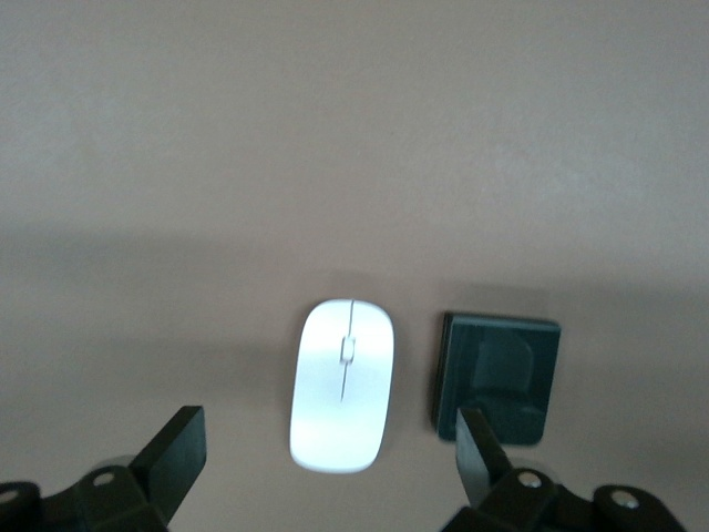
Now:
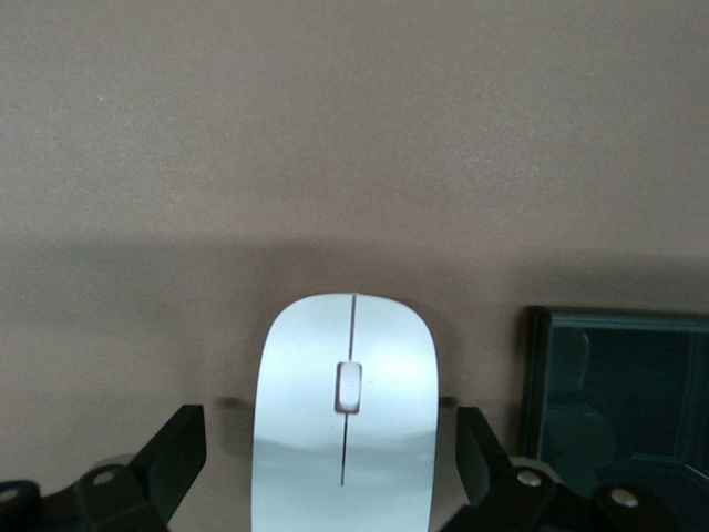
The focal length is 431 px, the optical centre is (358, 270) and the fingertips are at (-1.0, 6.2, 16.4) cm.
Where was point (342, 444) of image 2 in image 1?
[343, 379]
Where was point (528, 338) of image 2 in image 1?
[442, 330]
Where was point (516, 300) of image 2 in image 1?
[436, 306]
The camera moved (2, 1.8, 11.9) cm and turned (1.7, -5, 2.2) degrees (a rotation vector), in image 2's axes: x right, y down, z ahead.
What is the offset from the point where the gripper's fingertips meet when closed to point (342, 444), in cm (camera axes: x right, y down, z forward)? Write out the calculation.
Match in image 1: (343, 379)
Lens distortion: small
With the camera's turn undone = (343, 379) rotated by (-1.7, 5, -2.2) degrees = (385, 393)
Parallax in y = 393 - 444 = -51 px
Pixels from centre = 393 - 270 = 123 px
Depth = (focal length * move down - pixels from centre * move ahead) / parallax = (431 * 1.8 - 123 * 11.9) / (-51) = (775.8 - 1463.7) / (-51) = -687.9 / (-51) = 13.5 cm
Right of the camera = (x - centre x) * depth / focal length = (342 - 358) * 13.5 / 431 = -0.5 cm
Down from the camera = (y - centre y) * depth / focal length = (444 - 270) * 13.5 / 431 = 5.5 cm
Offset = (right, down, depth) - fingertips = (-0.5, 5.5, 13.5) - (-1.0, 6.2, 16.4) = (0.5, -0.7, -2.9) cm
Is that point where the fingertips would close? maybe
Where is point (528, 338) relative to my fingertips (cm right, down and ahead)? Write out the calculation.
Match in image 1: (442, 330)
Lens distortion: small
With the camera's turn undone = (442, 330) rotated by (-1.7, 5, -2.2) degrees = (485, 340)
Parallax in x = 485 - 528 = -43 px
Pixels from centre = 485 - 358 = 127 px
Depth = (focal length * move right - pixels from centre * move ahead) / parallax = (431 * 2 - 127 * 11.9) / (-43) = (862 - 1511.3) / (-43) = -649.3 / (-43) = 15.1 cm
Right of the camera = (x - centre x) * depth / focal length = (528 - 358) * 15.1 / 431 = 6.0 cm
Down from the camera = (y - centre y) * depth / focal length = (338 - 270) * 15.1 / 431 = 2.4 cm
Offset = (right, down, depth) - fingertips = (6.0, 2.4, 15.1) - (-1.0, 6.2, 16.4) = (7.0, -3.8, -1.3) cm
Is that point where the fingertips would close? no
